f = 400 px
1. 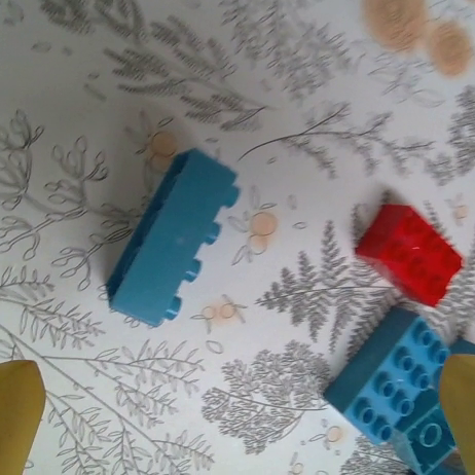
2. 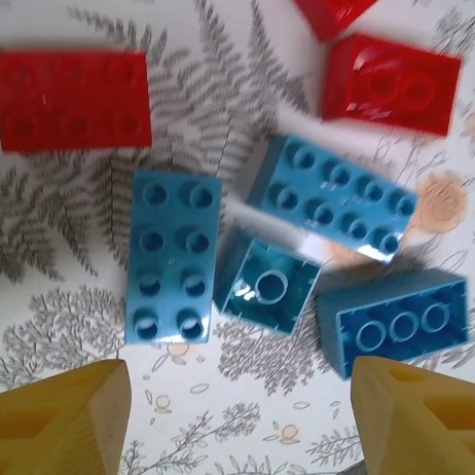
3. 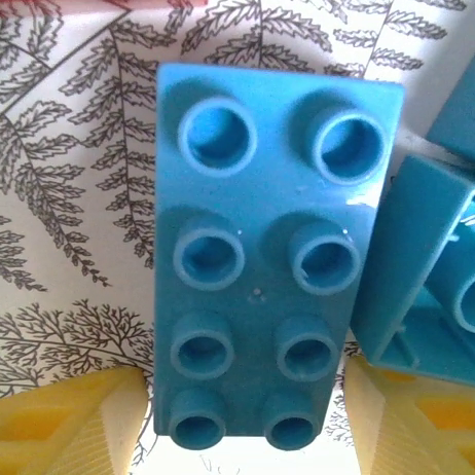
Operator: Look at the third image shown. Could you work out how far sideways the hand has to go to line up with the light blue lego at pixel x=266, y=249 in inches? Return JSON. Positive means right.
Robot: {"right_in": 0.1}
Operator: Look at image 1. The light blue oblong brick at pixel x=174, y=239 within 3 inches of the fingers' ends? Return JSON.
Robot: {"result": true}
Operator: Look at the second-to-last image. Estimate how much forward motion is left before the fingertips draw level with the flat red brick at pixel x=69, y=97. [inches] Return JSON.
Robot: {"result_in": 2.5}
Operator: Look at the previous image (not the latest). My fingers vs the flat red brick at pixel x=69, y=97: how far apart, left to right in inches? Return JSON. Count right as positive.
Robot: {"right_in": -2.2}
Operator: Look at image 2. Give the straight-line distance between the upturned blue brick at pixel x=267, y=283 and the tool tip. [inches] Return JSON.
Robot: {"result_in": 2.7}
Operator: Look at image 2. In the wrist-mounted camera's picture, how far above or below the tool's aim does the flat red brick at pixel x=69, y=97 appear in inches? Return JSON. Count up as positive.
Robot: {"up_in": 2.1}
